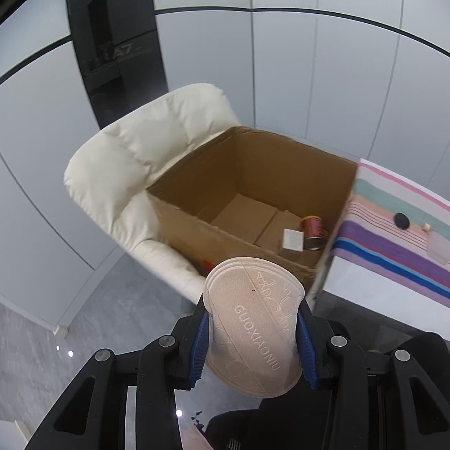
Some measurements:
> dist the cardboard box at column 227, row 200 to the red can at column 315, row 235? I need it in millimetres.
259 mm
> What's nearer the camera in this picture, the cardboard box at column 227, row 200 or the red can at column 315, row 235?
the red can
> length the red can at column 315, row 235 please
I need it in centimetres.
8.1 cm
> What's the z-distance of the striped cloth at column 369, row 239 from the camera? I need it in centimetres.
48.7 cm
